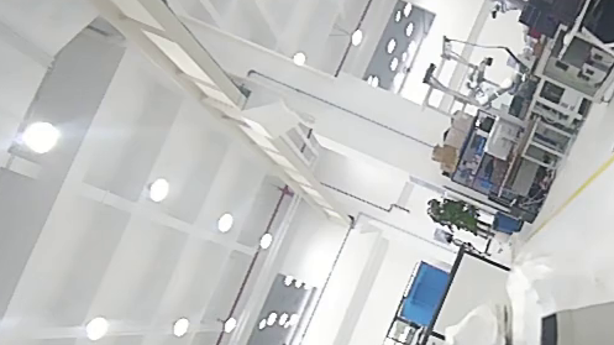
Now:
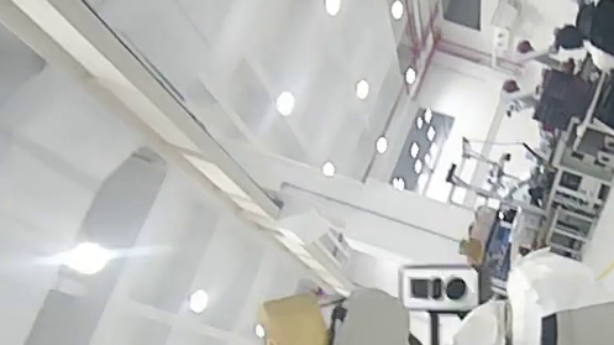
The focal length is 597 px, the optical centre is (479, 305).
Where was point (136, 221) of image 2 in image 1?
[92, 101]
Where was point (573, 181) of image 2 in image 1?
[555, 92]
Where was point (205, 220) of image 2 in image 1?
[166, 105]
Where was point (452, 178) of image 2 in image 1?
[430, 79]
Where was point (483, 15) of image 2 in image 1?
out of view
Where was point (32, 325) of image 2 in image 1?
out of view
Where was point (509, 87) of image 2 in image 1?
out of view
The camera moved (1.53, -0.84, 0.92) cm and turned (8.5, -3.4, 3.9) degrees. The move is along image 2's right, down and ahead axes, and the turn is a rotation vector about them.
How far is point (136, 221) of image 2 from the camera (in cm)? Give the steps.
Same point in image 1: (92, 101)
Lens distortion: too large to triangulate
Depth ≈ 425.2 cm
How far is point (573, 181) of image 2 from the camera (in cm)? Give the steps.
Same point in image 1: (555, 92)
Lens distortion: small
Without the rotation = (555, 92) rotated by (-8.5, 3.4, -3.9) degrees = (576, 180)
Disparity in x = 576 - 573 = 3 px, too small to triangulate
Depth ≈ 655.4 cm
